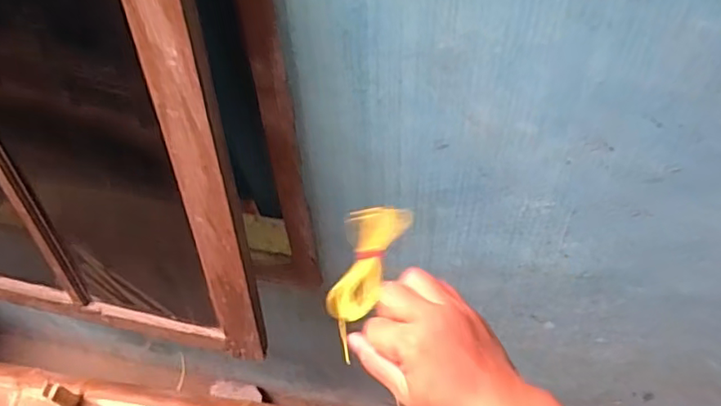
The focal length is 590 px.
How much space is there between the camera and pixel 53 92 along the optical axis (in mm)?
1105

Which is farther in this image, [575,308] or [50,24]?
[50,24]

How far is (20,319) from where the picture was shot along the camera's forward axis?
1.592m

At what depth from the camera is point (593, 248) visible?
28.66 inches

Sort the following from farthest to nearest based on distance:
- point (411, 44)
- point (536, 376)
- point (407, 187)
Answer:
1. point (536, 376)
2. point (407, 187)
3. point (411, 44)

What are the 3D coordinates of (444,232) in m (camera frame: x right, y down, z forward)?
(0.110, 0.038, 0.779)

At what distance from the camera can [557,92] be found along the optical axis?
55.6 centimetres

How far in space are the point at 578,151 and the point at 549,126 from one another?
45mm

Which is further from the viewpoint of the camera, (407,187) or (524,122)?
(407,187)

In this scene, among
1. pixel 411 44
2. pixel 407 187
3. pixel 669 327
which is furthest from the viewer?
pixel 669 327

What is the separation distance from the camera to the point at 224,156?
608 mm

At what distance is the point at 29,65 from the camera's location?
106.0cm

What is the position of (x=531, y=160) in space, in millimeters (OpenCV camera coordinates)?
(184, -46, 636)

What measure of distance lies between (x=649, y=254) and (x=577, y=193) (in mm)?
141

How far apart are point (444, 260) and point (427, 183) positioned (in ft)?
0.551

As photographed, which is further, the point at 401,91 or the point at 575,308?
the point at 575,308

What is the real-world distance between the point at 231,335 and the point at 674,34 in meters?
0.658

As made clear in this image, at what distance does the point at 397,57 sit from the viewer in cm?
57.3

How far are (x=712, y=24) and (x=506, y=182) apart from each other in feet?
0.858

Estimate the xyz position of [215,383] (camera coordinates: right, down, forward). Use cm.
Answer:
(-35.7, 44.3, 145.6)

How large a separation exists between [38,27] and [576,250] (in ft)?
3.202

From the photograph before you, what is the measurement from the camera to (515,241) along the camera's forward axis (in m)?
0.760

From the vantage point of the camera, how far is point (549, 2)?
0.490 meters
